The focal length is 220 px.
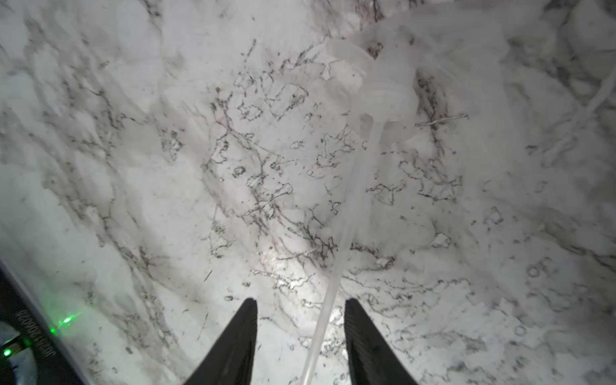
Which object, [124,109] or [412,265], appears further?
[124,109]

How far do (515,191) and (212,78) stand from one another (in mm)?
177

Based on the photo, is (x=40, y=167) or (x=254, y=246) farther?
(x=40, y=167)

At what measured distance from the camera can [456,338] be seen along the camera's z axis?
0.415 feet

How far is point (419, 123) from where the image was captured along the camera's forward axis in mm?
119

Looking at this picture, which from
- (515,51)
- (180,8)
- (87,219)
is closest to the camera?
(515,51)

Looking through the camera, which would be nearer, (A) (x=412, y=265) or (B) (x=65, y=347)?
(A) (x=412, y=265)

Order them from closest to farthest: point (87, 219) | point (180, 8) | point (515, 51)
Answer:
1. point (515, 51)
2. point (180, 8)
3. point (87, 219)

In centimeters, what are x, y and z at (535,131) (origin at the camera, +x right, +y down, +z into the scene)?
(11.1, -2.8, 11.1)

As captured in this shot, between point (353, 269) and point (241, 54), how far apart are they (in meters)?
0.137

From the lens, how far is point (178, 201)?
5.85 inches

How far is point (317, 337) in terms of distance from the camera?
5.53 inches

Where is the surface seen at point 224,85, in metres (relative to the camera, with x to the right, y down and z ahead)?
(-0.052, -0.061, 0.135)

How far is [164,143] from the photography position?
146mm

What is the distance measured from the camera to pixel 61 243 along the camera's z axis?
0.169 m

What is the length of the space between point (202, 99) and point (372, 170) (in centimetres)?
11.2

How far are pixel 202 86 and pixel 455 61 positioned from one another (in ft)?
0.471

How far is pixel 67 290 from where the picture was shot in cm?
17.2

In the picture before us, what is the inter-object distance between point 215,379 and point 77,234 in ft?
0.611

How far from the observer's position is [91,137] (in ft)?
0.511

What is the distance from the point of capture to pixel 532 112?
11.1 cm

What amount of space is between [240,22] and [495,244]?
182 millimetres

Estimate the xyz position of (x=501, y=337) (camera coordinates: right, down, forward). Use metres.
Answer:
(0.102, 0.071, 0.123)
